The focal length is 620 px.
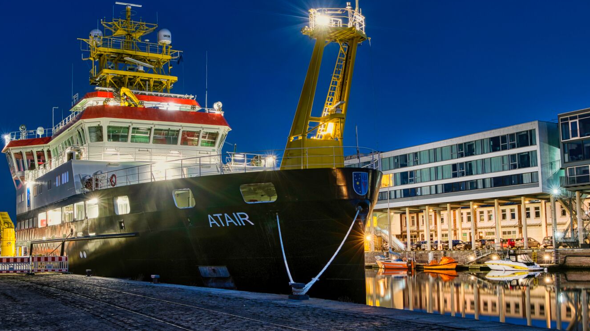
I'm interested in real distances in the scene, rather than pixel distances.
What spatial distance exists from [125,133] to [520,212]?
186 ft

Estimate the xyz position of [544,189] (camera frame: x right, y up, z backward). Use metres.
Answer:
(22.97, -2.26, -58.02)

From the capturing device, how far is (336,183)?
17.6 meters

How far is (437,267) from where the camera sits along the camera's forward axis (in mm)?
50929

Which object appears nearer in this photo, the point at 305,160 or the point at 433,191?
the point at 305,160

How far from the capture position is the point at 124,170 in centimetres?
2455

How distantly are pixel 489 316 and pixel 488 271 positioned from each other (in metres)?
28.6

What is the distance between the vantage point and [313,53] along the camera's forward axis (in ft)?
72.3

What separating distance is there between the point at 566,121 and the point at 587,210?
17364 mm

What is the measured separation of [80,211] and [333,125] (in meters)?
11.8

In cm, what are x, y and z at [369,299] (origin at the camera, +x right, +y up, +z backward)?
(366, -655, -3034)

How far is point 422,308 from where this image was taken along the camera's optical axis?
25.4 m

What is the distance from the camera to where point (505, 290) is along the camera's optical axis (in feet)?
111

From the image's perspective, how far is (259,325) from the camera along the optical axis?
10.5m

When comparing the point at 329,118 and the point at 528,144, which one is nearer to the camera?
the point at 329,118

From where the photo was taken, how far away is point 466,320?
11018 millimetres

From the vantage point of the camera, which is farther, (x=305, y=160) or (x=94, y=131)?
(x=94, y=131)

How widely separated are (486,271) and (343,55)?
33068 mm

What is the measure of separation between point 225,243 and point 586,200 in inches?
2423

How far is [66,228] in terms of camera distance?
92.2 ft

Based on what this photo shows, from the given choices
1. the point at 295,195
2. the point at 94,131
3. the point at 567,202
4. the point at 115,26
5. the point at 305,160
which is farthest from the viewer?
the point at 567,202

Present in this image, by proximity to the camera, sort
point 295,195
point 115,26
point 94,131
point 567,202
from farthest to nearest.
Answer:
point 567,202 > point 115,26 > point 94,131 > point 295,195

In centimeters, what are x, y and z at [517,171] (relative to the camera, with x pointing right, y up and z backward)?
(2131, -56, -6038)
